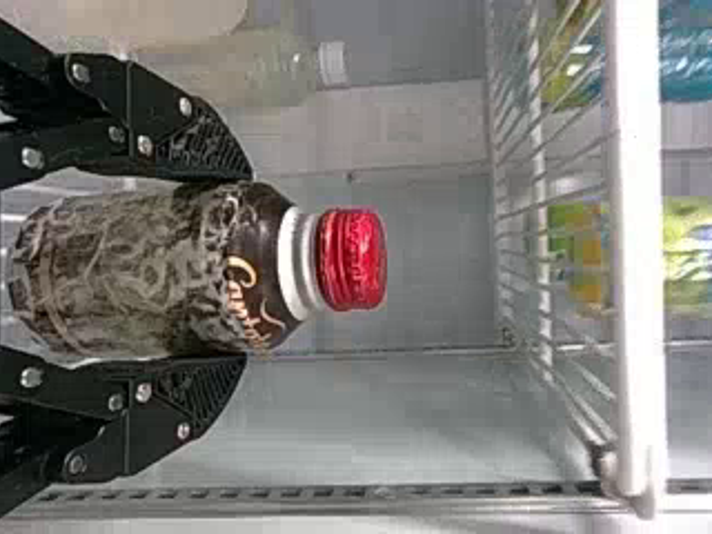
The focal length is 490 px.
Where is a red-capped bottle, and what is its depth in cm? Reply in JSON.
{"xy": [190, 270], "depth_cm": 16.6}
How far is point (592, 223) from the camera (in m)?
0.219
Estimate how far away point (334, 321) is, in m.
0.512
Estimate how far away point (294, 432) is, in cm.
29.3
